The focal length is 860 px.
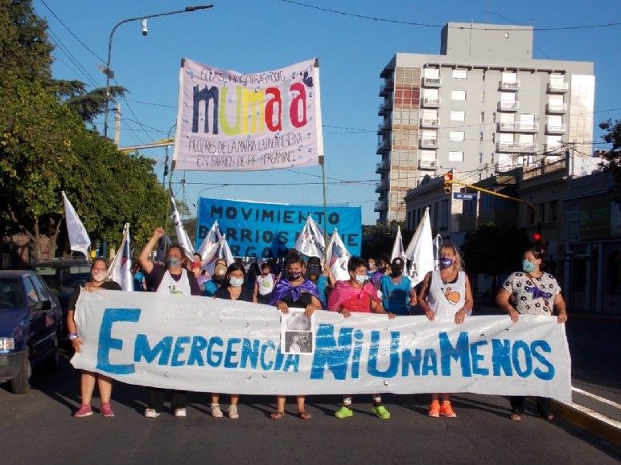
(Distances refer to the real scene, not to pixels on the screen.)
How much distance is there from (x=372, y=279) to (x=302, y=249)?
2.68 meters

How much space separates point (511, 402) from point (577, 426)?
0.71 metres

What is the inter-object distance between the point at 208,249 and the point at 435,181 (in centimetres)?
5584

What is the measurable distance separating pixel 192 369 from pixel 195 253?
566 centimetres

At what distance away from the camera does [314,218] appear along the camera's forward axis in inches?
666

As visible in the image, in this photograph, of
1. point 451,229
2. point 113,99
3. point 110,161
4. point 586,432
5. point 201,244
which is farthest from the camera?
point 451,229

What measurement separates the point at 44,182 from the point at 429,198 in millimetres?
55960

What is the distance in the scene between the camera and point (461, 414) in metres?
9.23

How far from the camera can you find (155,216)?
37200mm

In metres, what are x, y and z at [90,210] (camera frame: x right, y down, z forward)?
(-7.58, -0.75, 29.71)

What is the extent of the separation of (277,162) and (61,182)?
55.5ft

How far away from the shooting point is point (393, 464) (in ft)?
22.8

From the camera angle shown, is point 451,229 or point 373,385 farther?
point 451,229

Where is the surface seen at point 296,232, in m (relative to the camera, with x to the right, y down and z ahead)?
(-0.27, 0.00, 16.73)

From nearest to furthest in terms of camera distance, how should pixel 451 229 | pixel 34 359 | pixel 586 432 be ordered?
pixel 586 432 → pixel 34 359 → pixel 451 229

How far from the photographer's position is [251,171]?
1115 centimetres

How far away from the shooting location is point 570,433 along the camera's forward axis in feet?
27.6

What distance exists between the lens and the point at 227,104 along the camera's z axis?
36.8 feet

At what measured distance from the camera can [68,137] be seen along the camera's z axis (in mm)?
23825

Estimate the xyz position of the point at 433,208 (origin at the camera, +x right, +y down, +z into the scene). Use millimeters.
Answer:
(10492, -2065, 73842)

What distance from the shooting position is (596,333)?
24.7 metres

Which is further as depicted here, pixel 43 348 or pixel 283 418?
pixel 43 348

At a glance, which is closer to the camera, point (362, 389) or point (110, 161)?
point (362, 389)
